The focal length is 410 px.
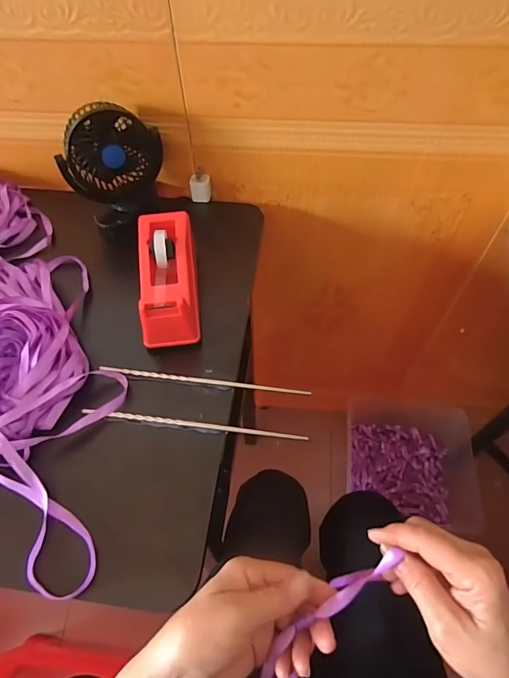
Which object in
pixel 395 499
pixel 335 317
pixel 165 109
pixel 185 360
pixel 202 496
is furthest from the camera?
pixel 395 499

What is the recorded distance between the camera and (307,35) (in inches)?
17.22

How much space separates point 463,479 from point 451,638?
87.3 centimetres

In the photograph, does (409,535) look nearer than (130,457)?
Yes

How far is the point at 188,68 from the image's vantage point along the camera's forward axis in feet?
1.572

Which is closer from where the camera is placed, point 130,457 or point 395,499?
point 130,457

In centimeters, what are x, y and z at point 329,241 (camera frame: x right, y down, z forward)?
(12.4, -16.2, 67.8)

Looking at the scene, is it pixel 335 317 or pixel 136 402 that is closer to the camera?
pixel 136 402

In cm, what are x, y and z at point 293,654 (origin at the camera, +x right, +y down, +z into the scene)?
(2.9, 23.2, 29.9)

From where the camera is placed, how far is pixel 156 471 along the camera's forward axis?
37.2cm

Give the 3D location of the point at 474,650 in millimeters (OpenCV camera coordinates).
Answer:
(141, 201, 261)

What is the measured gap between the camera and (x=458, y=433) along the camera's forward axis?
3.467 feet

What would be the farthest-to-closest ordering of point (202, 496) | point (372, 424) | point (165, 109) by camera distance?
1. point (372, 424)
2. point (165, 109)
3. point (202, 496)

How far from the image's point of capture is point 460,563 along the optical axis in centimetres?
27.9

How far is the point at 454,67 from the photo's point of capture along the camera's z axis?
1.486 feet

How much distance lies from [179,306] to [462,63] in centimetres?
41.0

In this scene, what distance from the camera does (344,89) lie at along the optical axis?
1.573 ft

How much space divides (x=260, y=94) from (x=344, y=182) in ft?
0.549

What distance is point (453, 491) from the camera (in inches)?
41.39

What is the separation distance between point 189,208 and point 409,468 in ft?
2.809

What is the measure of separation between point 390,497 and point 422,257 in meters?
0.638

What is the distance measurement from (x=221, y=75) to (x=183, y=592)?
535mm

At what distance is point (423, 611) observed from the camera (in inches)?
11.23
